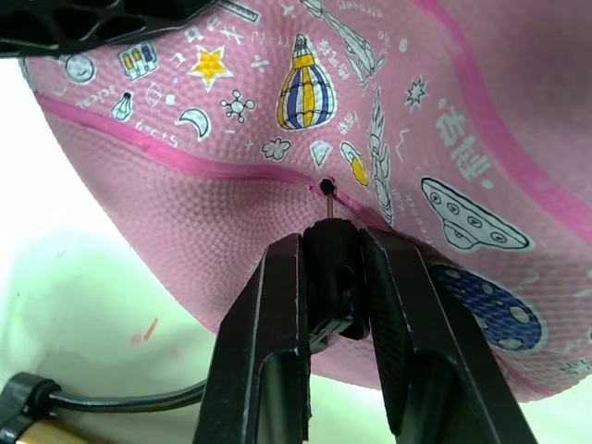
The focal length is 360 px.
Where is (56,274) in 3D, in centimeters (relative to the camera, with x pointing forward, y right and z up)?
(23.5, -15.6, -3.7)

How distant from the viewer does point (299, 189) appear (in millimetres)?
108

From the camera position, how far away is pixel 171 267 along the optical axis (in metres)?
0.106

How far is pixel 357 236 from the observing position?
0.318ft

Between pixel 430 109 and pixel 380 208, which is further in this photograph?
pixel 380 208

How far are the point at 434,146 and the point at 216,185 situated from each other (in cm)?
5.1

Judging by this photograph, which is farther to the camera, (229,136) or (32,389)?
(32,389)

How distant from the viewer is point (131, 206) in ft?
0.301

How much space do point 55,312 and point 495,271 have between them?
0.253 m

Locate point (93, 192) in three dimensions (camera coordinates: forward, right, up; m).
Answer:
(0.093, -0.052, 0.006)

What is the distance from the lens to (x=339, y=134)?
0.095 metres

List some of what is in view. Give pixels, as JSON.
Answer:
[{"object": "needle", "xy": [328, 206]}]

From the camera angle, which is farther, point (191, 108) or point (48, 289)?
point (48, 289)

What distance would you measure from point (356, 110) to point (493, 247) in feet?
0.147

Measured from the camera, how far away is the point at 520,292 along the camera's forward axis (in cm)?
6.4

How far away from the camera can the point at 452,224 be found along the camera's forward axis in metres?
0.068

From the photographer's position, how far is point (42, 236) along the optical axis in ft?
0.814

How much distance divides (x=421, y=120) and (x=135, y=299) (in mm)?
197
